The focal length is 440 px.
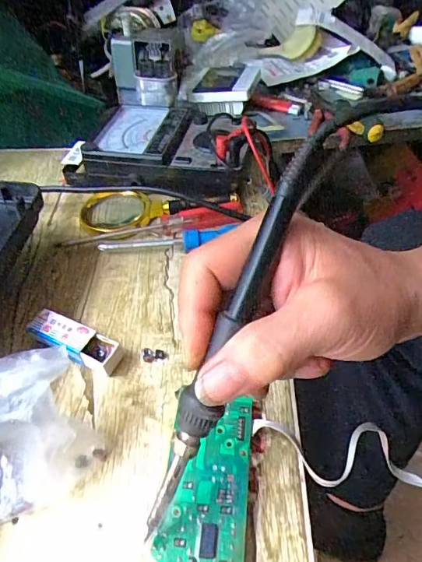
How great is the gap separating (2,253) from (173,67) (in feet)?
1.457

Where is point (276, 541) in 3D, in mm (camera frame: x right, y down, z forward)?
(35, 137, 231)

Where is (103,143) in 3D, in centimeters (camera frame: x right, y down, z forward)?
(-11.4, -14.5, 46.3)

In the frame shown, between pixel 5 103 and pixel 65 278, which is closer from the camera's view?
pixel 65 278

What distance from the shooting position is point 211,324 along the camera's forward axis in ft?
0.662

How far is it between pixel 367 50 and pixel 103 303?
0.612 meters

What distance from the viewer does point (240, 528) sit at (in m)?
0.227

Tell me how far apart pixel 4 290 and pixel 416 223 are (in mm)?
839

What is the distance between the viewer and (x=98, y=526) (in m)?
0.240

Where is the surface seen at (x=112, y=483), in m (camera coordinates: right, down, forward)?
(-0.057, 0.117, 0.254)

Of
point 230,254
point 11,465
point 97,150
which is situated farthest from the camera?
point 97,150

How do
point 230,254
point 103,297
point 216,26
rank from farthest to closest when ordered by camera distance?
point 216,26, point 103,297, point 230,254

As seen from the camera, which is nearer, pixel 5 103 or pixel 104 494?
pixel 104 494

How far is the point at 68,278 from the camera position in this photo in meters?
0.375

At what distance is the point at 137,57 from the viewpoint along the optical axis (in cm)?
64.7

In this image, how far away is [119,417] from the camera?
0.282 meters

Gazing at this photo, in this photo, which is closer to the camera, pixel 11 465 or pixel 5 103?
pixel 11 465

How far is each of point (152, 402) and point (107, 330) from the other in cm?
7.2

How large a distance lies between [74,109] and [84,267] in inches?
13.17

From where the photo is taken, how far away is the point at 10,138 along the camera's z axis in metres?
0.572

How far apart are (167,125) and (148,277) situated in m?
0.185

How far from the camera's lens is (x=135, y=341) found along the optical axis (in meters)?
0.323

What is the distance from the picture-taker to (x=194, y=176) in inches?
17.09
